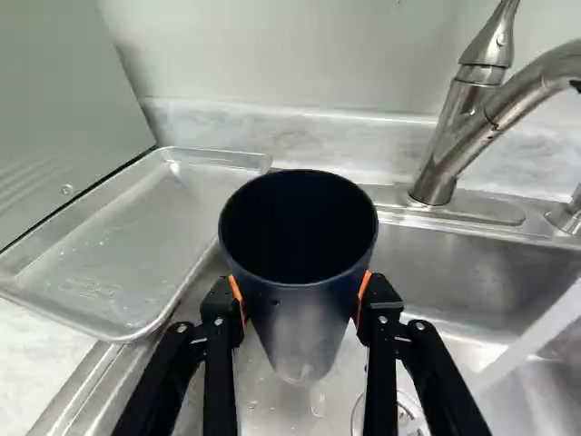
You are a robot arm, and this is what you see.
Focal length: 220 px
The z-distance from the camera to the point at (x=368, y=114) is 32.7 centimeters.
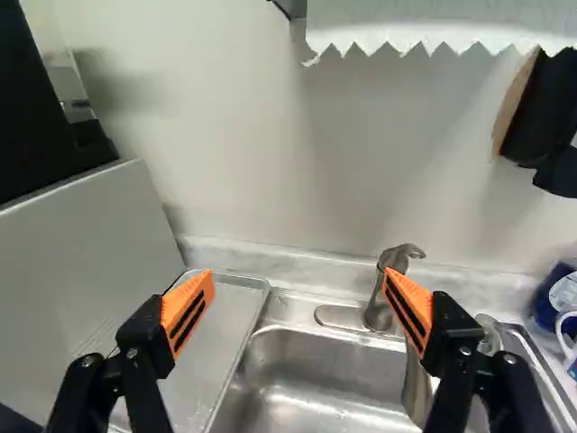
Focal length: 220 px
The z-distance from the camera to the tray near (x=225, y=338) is 41.0 centimeters.
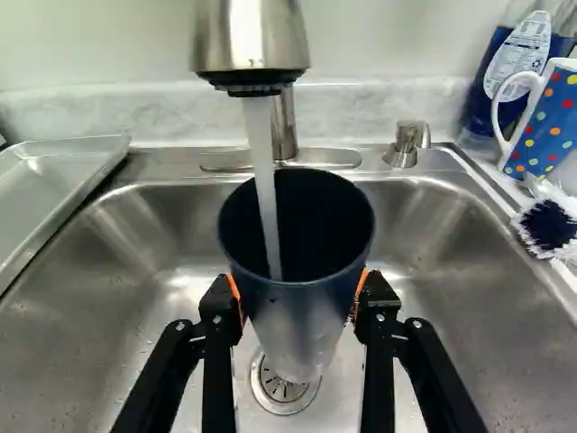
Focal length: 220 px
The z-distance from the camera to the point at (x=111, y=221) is 28.7 centimeters.
